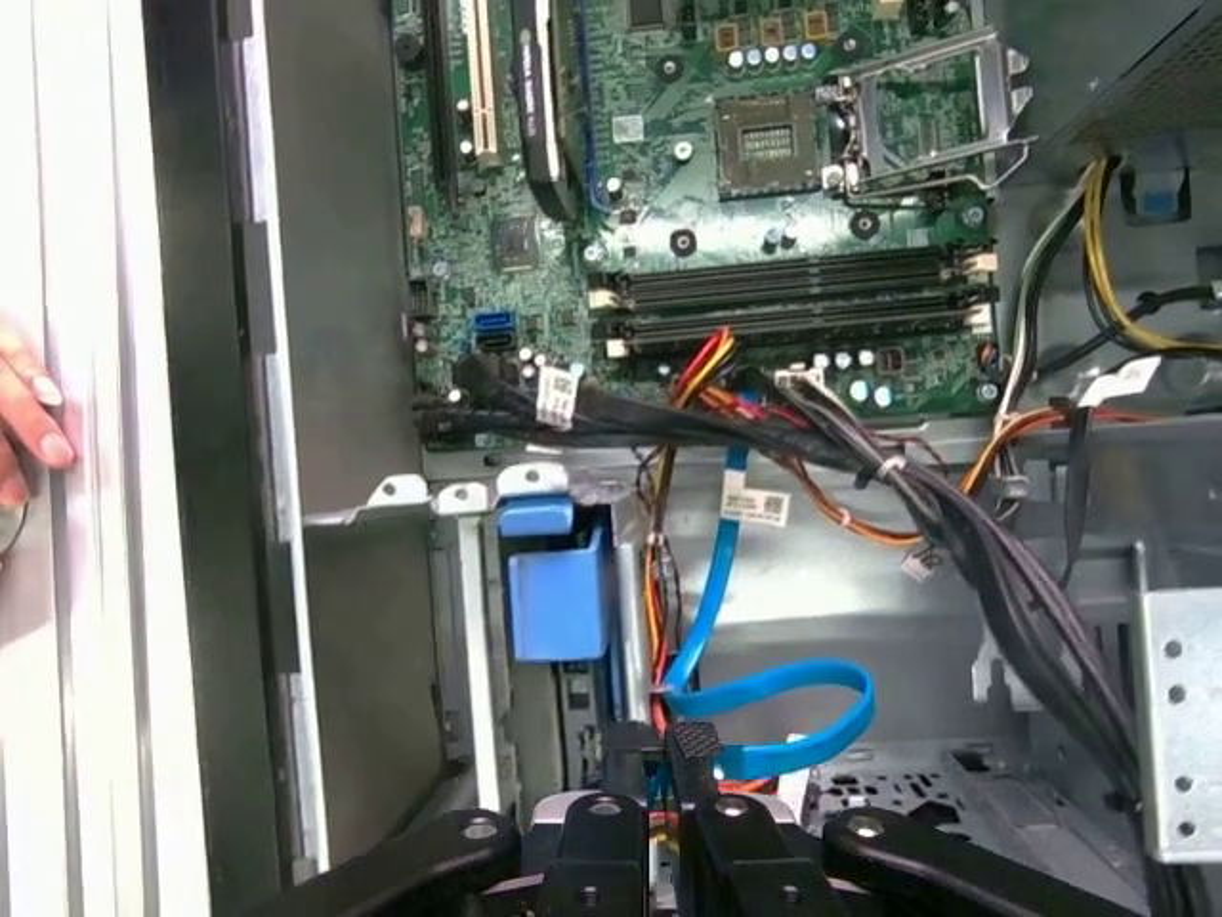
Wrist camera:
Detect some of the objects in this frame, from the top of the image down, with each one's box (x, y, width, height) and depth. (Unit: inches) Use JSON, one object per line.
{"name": "green motherboard", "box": [393, 0, 604, 420], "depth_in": 12.5}
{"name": "black RAM slot", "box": [422, 0, 36, 210], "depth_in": 12.6}
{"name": "metal CPU socket bracket", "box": [819, 27, 218, 172], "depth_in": 12.1}
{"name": "yellow cable", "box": [1085, 160, 137, 192], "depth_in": 11.2}
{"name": "blue plastic latch", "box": [1140, 189, 40, 29], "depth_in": 12.2}
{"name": "yellow cable", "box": [645, 332, 90, 331], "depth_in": 10.8}
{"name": "blue flat cable", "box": [663, 447, 211, 332], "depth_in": 6.5}
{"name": "silver perforated metal bracket", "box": [306, 460, 265, 67], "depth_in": 7.4}
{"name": "blue plastic latch", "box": [498, 495, 77, 44], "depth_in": 7.1}
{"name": "blue plastic latch", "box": [508, 523, 103, 140], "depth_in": 7.3}
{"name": "silver perforated metal bracket", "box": [1138, 588, 84, 276], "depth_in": 6.5}

